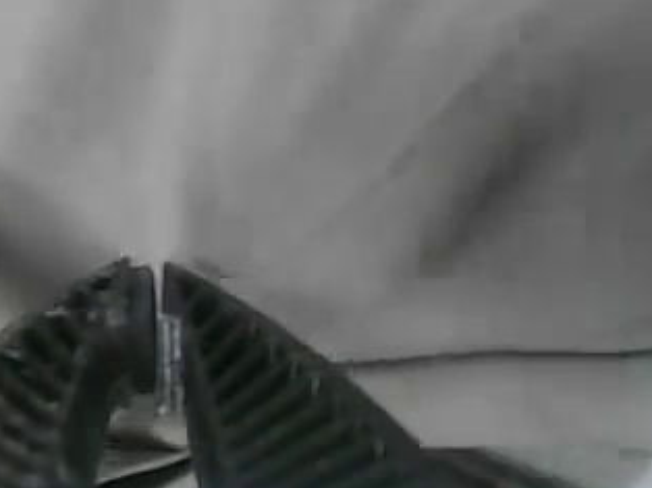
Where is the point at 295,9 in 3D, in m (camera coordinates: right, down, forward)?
(-0.004, -0.031, 0.122)

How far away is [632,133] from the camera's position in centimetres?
13.5

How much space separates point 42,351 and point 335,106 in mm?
51

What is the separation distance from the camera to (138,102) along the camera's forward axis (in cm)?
12.9

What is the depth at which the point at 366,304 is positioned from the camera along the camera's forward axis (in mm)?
148

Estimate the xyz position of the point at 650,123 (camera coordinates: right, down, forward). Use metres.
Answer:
(0.044, -0.017, 0.134)

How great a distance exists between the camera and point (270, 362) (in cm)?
11.4

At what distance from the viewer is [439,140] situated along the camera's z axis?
0.441ft

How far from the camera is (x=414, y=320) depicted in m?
0.150

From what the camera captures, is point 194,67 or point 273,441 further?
point 194,67

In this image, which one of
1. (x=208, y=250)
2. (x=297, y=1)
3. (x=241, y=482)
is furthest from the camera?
(x=208, y=250)

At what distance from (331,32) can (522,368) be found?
0.064 metres

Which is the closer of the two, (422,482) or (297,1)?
(422,482)

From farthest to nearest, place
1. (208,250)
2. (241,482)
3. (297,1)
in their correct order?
(208,250), (297,1), (241,482)

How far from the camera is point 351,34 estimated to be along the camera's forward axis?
0.125 m

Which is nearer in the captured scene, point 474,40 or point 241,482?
point 241,482

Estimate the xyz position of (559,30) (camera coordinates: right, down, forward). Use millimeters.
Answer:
(30, -28, 126)

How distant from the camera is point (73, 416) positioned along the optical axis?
0.338 ft

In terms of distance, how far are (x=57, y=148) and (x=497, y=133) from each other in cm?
6.2

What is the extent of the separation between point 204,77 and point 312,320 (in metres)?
0.044

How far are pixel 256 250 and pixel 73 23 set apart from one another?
43mm

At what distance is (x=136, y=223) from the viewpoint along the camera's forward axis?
140 millimetres
